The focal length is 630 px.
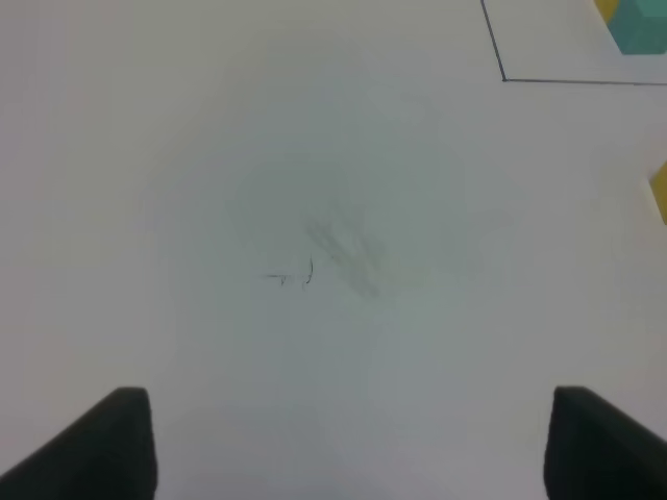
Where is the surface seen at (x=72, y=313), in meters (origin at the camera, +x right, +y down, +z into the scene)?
(-0.146, 0.037, 0.358)

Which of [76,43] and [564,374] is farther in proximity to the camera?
[76,43]

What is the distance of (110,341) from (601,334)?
28.1 centimetres

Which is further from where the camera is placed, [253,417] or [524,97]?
[524,97]

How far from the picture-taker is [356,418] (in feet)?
1.105

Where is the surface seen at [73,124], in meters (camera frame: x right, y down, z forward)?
(-0.175, -0.083, 0.433)

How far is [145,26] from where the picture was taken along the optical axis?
0.493 m

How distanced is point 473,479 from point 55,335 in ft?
0.770

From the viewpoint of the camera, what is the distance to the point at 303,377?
0.347 metres

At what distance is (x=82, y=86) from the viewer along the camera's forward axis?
0.452 m

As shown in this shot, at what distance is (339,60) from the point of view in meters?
0.489

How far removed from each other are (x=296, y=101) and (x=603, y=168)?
0.223 metres

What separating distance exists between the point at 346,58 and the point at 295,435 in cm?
29.4

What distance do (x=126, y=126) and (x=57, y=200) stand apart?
2.82 inches

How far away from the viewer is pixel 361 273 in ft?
1.265

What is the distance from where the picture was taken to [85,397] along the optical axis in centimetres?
33.2

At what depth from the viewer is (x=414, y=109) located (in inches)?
18.35

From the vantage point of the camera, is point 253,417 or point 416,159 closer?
point 253,417

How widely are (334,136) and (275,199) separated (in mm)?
69

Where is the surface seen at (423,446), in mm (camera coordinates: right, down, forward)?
(47, 104, 331)

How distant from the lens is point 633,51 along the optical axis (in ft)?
1.783

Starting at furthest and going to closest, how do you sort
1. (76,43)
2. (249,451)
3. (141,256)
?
1. (76,43)
2. (141,256)
3. (249,451)

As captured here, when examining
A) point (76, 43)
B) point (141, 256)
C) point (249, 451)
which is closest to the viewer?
point (249, 451)
